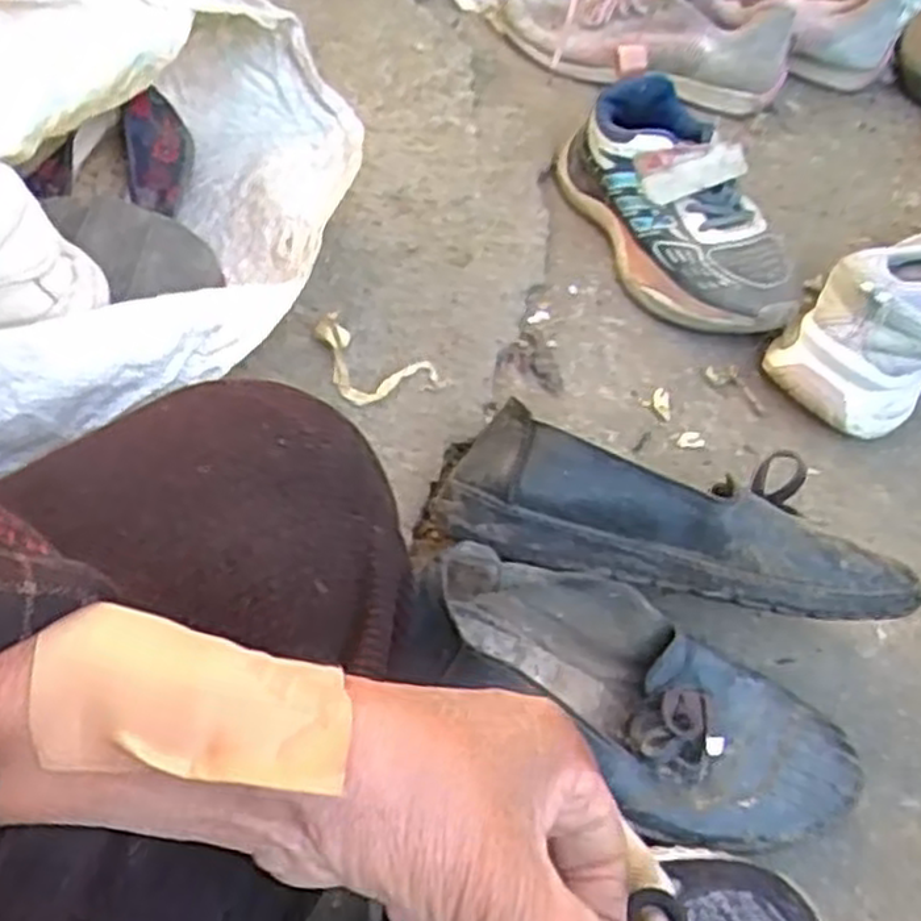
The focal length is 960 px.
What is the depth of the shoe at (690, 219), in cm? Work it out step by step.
Opposite edges: (607, 87), (765, 333)
Real size across the view ≈ 19.3 cm
Size in the image = √((765 − 607)² + (333 − 87)²) = 292 px
Depth = focal length × real size ÷ size in the image = 960 × 19.3 ÷ 292 = 63.5 cm
